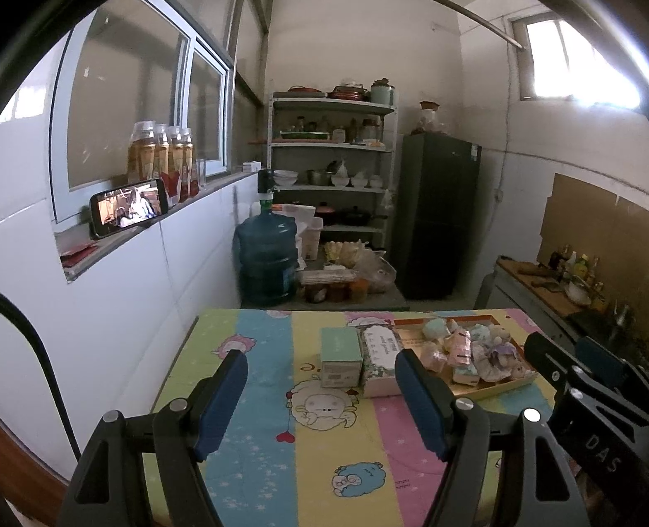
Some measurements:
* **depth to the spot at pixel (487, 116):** 6 feet
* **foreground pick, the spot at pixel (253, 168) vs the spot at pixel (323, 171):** The spot at pixel (253, 168)
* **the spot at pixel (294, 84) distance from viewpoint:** 6 feet
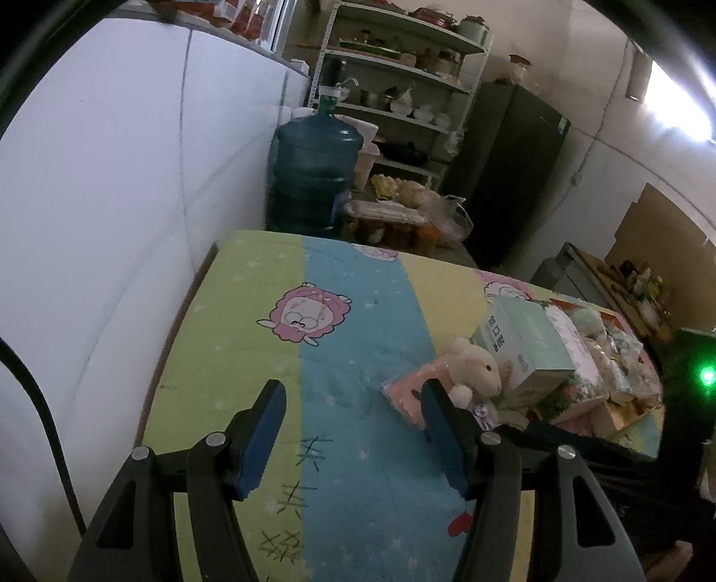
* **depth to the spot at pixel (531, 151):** 4 feet
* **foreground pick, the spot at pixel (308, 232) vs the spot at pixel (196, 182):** The spot at pixel (196, 182)
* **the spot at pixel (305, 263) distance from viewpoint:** 1 foot
